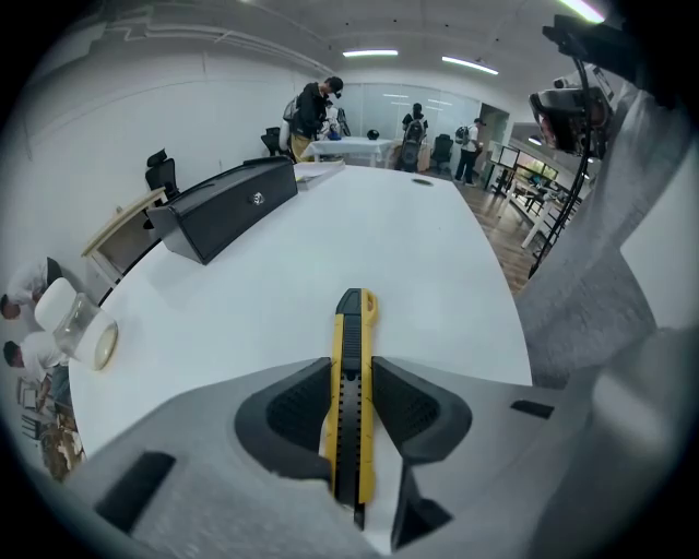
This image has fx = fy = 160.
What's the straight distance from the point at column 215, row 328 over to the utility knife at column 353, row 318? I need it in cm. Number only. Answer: 12.6
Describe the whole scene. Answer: A gripper holds a yellow and black utility knife over a large white table, with a black box and a clear jar also on it. Several people are standing or bending in the white-walled room around it, and there are office chairs and bright ceiling lights.
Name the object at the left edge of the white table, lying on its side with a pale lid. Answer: A clear jar
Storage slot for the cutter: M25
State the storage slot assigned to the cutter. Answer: M25
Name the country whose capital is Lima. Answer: Lima is the capital of Peru.
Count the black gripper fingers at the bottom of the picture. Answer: There are two black gripper fingers.
